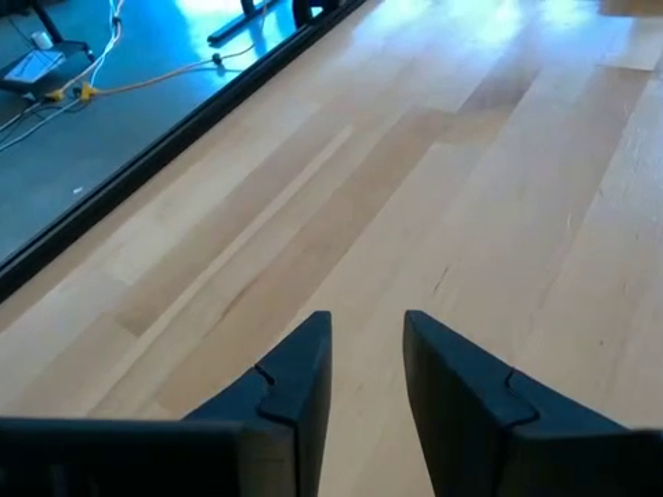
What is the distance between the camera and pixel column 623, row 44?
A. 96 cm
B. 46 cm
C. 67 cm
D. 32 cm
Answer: B. 46 cm
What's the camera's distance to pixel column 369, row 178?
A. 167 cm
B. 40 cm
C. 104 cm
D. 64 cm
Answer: B. 40 cm
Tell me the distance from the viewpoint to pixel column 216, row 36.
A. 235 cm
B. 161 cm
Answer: A. 235 cm
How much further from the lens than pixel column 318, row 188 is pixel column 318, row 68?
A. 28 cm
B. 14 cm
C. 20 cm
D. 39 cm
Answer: B. 14 cm
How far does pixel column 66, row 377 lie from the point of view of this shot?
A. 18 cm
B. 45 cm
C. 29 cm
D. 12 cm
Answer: C. 29 cm
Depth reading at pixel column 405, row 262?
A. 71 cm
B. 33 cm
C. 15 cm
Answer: B. 33 cm
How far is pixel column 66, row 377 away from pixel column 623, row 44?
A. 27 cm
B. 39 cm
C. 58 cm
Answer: C. 58 cm
